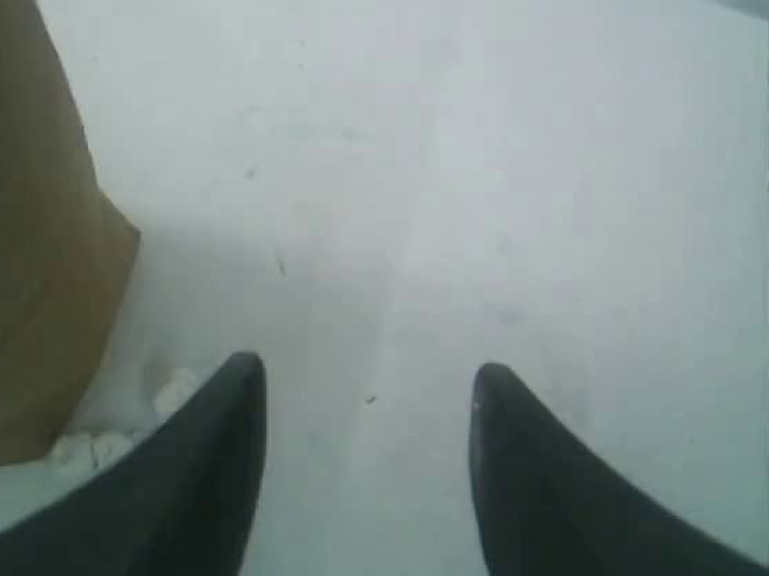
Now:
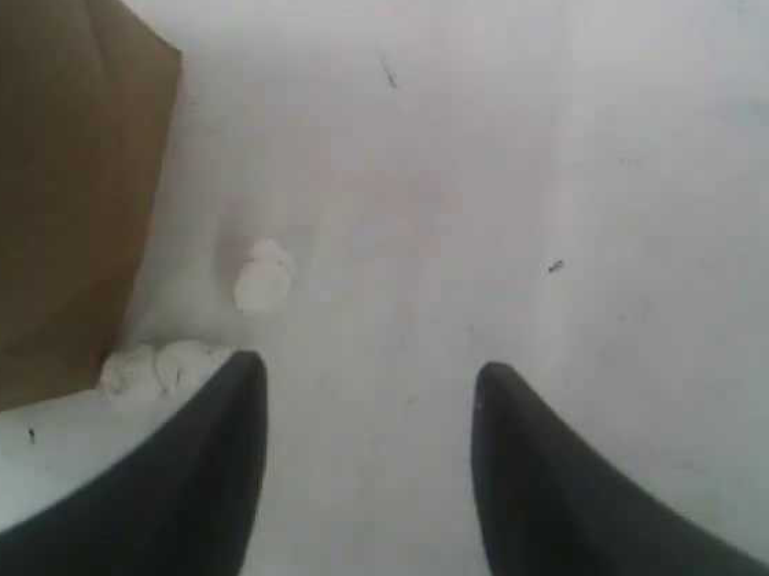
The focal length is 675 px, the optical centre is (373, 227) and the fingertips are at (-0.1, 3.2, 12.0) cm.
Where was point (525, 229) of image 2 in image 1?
[354, 373]
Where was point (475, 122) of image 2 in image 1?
[332, 302]
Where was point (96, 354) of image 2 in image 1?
[53, 434]
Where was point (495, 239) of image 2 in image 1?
[334, 377]
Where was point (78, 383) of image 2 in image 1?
[37, 453]
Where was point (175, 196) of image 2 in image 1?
[123, 331]
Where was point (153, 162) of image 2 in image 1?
[114, 307]
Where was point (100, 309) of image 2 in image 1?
[65, 403]
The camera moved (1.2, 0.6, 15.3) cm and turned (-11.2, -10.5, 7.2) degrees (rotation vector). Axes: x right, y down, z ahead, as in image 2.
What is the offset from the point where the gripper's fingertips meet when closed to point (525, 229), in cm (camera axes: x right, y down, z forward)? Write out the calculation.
Match in image 1: (354, 373)
Lens distortion: small
With the camera's turn undone = (354, 373) rotated by (11.2, 10.5, -7.2) degrees = (488, 233)
Disparity in x = 488 − 525 = -37 px
Pixels from centre = 488 − 373 = 115 px
Depth = (focal length × move right − pixels from centre × move ahead) ÷ disparity = (675 × 1.2 − 115 × 15.3) ÷ (-37) = (810 − 1759.5) ÷ (-37) = -949.5 ÷ (-37) = 25.7 cm
Right of the camera = (x − centre x) × depth ÷ focal length = (525 − 373) × 25.7 ÷ 675 = 5.8 cm
Down from the camera = (y − centre y) × depth ÷ focal length = (229 − 227) × 25.7 ÷ 675 = 0.1 cm
From the fingertips = (right, down, depth) − fingertips = (5.8, 0.1, 25.7) − (-0.1, 3.2, 12.0) = (5.9, -3.1, 13.7) cm
Would the fingertips close on that exact spot? no
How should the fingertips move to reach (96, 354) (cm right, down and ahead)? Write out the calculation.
Match in image 1: (53, 434)
Lens distortion: small
With the camera's turn undone = (53, 434) rotated by (11.2, 10.5, -7.2) degrees = (221, 315)
Disparity in x = 221 − 96 = 125 px
Pixels from centre = 221 − 373 = -152 px
Depth = (focal length × move right − pixels from centre × move ahead) ÷ disparity = (675 × 1.2 − (-152) × 15.3) ÷ 125 = (810 − (-2325.6)) ÷ 125 = 3135.6 ÷ 125 = 25.1 cm
Right of the camera = (x − centre x) × depth ÷ focal length = (96 − 373) × 25.1 ÷ 675 = -10.3 cm
Down from the camera = (y − centre y) × depth ÷ focal length = (354 − 227) × 25.1 ÷ 675 = 4.7 cm
From the fingertips = (right, down, depth) − fingertips = (-10.3, 4.7, 25.1) − (-0.1, 3.2, 12.0) = (-10.2, 1.5, 13.1) cm
Would the fingertips close on that exact spot? no
